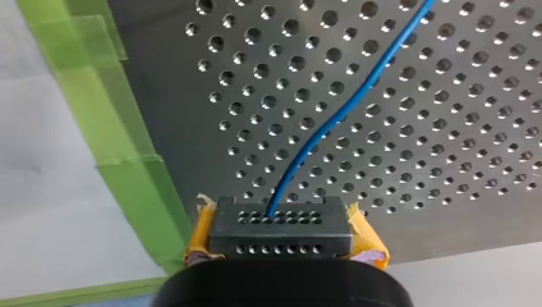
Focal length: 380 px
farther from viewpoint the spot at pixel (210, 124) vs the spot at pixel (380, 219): spot at pixel (380, 219)
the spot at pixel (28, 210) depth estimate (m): 0.29
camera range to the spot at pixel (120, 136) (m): 0.24
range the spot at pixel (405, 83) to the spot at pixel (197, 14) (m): 0.12
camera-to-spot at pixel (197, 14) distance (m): 0.20
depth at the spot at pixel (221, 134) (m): 0.25
